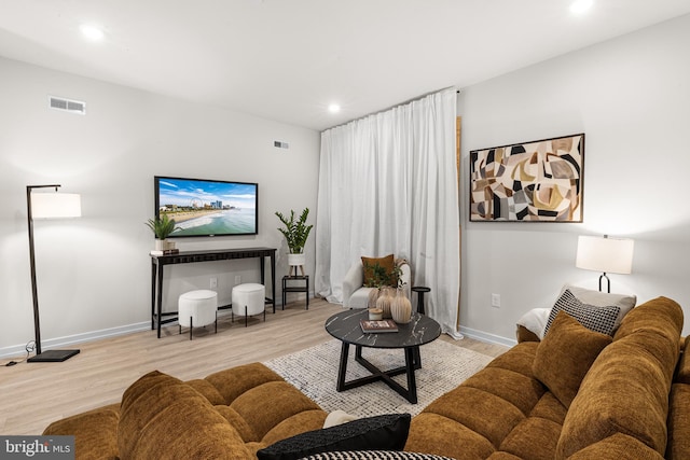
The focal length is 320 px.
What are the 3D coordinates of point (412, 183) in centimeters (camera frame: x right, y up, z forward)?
(83, 57, 396)

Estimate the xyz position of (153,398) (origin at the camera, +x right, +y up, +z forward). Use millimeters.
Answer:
(-511, -449, 855)

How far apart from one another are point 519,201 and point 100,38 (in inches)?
154

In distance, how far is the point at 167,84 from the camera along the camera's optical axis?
11.4 ft

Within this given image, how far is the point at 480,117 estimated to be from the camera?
135 inches

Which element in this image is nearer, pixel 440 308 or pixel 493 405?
pixel 493 405

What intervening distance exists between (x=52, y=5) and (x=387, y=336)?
3.24 m

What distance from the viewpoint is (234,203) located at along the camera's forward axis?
438 cm

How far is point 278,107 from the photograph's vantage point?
4.20 meters

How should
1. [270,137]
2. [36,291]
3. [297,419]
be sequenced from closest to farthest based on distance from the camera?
[297,419] → [36,291] → [270,137]

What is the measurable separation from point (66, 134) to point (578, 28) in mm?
4708

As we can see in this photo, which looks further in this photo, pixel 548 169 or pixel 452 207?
pixel 452 207

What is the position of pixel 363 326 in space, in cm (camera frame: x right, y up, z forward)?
(14, -72, 239)

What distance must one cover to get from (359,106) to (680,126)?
9.88 ft

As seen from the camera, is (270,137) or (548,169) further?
(270,137)

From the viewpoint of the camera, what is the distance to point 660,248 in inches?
95.0

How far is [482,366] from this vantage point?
2.79 metres

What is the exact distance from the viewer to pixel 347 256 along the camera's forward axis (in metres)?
4.81

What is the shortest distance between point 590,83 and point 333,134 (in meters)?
3.26

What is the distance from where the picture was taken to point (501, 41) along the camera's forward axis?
2.63 metres

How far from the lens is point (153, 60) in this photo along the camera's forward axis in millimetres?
2945

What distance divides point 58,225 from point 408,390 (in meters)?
3.65

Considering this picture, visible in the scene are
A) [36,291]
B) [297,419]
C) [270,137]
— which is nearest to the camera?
[297,419]
